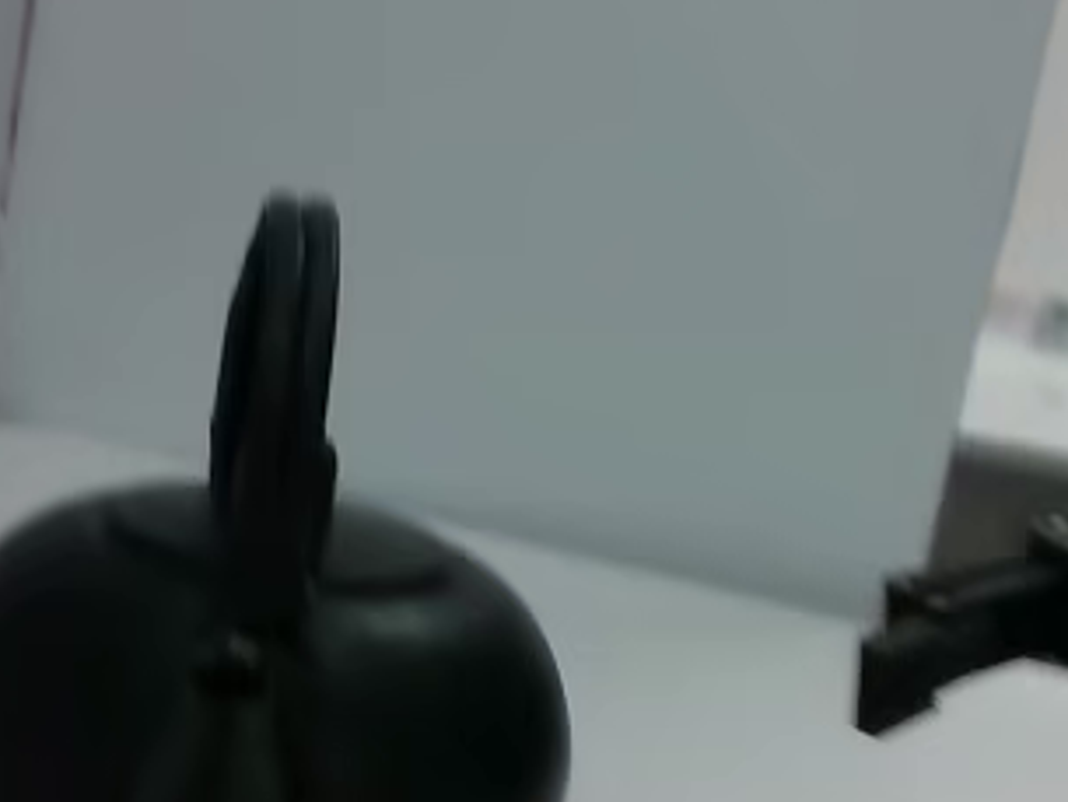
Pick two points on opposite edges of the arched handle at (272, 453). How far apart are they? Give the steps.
True span ≈ 8.4 cm
Opposite edges: (269, 632), (277, 198)
Apparent span = √((277 - 269)² + (632 - 198)²) = 434 px
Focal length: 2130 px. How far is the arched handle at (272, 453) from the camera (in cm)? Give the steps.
Depth = focal length · true span / apparent span = 2130 · 8.4 / 434 = 41.2 cm
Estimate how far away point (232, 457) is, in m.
0.40
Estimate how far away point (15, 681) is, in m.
0.39
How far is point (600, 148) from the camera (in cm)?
81.6
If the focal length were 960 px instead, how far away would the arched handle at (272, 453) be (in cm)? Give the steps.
Depth = focal length · true span / apparent span = 960 · 8.4 / 434 = 18.6 cm
